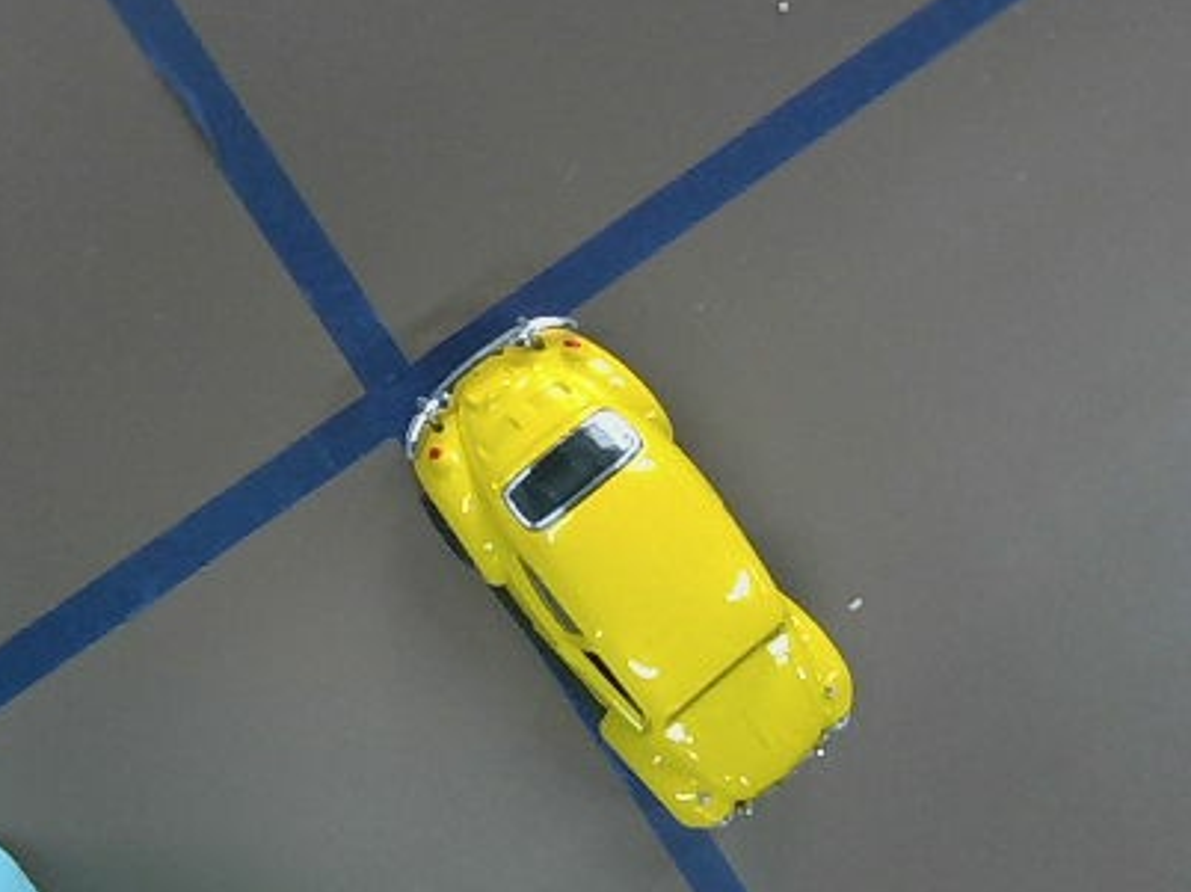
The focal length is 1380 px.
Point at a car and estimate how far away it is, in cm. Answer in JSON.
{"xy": [561, 484], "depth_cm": 24.4}
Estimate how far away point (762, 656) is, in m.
0.259
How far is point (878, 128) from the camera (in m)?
0.276
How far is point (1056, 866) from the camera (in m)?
0.319
